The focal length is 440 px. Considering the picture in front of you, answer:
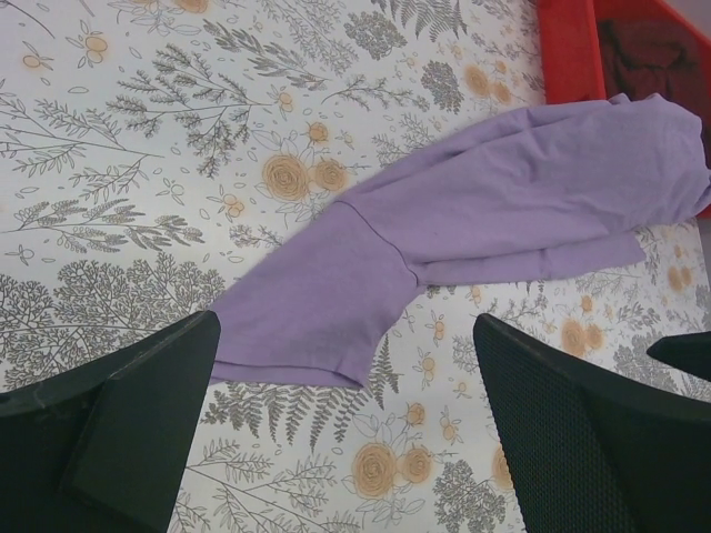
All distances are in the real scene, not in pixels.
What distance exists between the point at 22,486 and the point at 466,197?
40.1cm

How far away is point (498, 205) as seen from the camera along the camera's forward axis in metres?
0.443

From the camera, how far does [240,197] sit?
325 millimetres

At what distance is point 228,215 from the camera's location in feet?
1.039

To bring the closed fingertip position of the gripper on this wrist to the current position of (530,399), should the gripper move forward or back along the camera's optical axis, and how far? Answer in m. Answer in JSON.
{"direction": "back", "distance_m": 0.047}

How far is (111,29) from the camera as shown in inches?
11.94

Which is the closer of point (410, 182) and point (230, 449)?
point (230, 449)

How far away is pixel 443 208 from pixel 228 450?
269 mm

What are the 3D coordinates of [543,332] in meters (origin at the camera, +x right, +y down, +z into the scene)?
(0.211, 0.066, 0.463)

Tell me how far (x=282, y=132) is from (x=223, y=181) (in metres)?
0.070

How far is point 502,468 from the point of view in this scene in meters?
0.395

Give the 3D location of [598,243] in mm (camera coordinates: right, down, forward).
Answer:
(321, -34, 551)

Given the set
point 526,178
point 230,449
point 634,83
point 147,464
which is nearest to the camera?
point 147,464

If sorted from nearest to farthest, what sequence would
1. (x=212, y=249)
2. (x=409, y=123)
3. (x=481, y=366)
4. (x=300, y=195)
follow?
(x=481, y=366)
(x=212, y=249)
(x=300, y=195)
(x=409, y=123)

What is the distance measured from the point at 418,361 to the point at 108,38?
13.34 inches

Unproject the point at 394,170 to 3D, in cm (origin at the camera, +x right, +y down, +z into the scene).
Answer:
(4.4, -9.2, 40.2)

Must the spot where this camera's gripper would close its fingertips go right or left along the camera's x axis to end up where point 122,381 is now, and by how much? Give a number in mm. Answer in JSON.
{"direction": "left", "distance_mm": 44}

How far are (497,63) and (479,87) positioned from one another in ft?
0.191

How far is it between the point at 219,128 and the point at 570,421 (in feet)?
1.025

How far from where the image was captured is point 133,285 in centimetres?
27.6

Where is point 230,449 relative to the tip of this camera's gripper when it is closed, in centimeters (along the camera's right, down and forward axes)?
(-7.5, 9.9, 13.4)

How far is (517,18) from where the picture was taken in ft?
1.875

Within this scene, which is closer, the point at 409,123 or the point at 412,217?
the point at 412,217

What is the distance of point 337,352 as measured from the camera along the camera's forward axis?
33.5cm

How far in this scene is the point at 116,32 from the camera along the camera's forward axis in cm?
30.4

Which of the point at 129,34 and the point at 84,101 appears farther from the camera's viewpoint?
the point at 129,34

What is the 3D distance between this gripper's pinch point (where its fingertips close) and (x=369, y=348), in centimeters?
20.6
